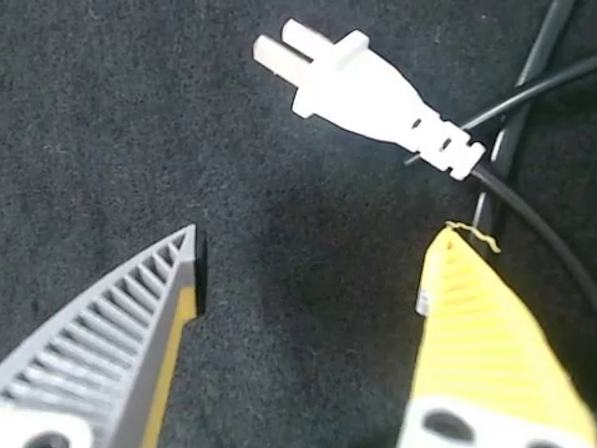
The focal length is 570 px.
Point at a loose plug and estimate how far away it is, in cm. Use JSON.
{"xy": [362, 94], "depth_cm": 12.1}
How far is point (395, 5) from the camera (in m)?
0.138
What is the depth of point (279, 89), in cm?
14.6
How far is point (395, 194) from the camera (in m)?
0.133
